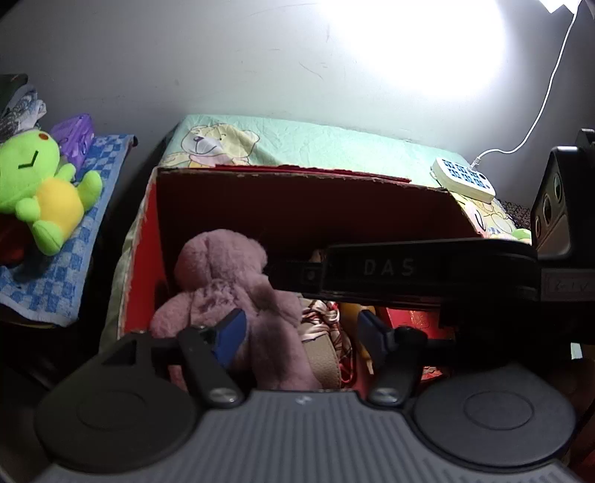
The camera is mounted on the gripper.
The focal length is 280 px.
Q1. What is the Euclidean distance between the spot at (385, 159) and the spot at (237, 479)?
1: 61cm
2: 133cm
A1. 1

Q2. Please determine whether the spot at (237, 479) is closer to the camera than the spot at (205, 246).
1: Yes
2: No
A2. 1

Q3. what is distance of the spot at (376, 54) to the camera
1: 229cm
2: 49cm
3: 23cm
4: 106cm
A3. 2

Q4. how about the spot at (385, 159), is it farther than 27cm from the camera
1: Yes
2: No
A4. 1

